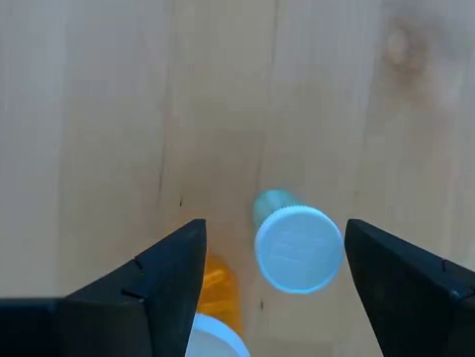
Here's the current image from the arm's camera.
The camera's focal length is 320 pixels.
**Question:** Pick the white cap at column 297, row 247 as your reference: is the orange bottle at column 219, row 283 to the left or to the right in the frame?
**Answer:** Left

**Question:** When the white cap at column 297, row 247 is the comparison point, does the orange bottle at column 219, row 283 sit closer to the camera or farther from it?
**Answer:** Farther

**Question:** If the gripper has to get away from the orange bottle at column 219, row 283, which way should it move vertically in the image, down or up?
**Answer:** Up

